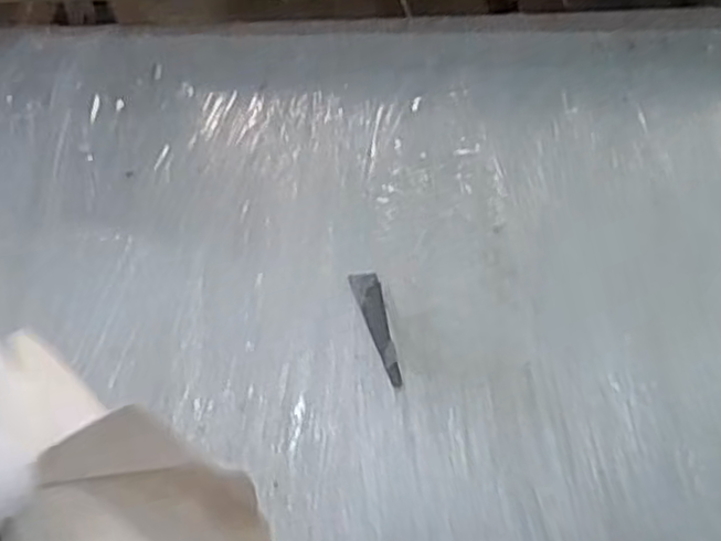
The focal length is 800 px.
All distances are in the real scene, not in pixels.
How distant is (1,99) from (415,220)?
62.1 centimetres

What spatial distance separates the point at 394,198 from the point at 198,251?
0.256 meters

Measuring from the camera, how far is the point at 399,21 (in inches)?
48.55

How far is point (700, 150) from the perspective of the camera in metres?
1.038

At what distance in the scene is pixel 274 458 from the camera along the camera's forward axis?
2.747 ft

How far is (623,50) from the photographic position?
1159 mm

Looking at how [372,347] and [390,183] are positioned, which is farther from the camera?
[390,183]

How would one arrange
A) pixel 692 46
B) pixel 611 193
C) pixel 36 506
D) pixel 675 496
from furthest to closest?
pixel 692 46, pixel 611 193, pixel 675 496, pixel 36 506

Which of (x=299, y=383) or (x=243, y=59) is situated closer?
(x=299, y=383)

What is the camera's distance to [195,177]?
108.0cm

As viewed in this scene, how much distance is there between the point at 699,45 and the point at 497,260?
18.98 inches

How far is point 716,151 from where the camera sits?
1.038 metres

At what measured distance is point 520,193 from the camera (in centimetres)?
101.3

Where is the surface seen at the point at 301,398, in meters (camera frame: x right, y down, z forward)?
(-0.064, 0.142, 0.875)

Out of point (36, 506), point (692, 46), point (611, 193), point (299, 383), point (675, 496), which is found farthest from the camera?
point (692, 46)

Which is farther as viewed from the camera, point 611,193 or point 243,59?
point 243,59

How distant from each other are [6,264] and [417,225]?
511mm

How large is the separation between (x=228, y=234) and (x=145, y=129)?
224 mm

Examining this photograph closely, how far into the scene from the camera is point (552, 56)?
115.9cm

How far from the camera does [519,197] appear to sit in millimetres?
1008

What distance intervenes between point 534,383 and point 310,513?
0.279 metres

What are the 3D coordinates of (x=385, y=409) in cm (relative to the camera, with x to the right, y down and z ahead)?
(2.8, 15.2, 86.1)

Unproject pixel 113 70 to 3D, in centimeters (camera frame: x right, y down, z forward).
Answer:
(-35.9, -28.8, 119.6)
